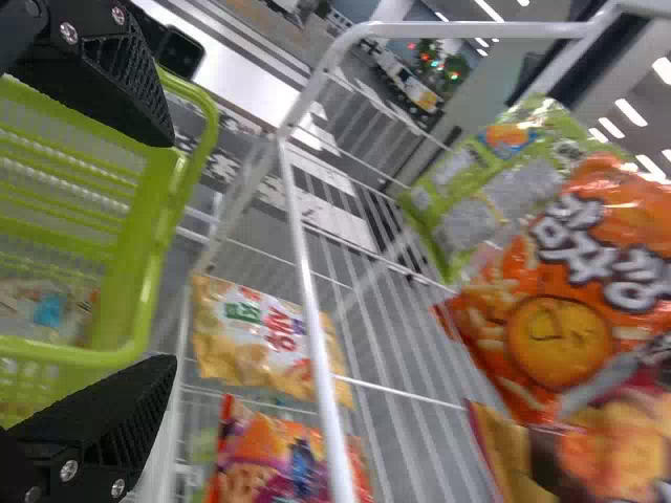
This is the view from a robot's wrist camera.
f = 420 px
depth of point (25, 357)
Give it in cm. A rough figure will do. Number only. 26
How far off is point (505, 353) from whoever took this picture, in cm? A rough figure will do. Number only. 35
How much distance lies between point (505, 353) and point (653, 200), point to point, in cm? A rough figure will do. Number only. 17
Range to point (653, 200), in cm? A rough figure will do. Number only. 32
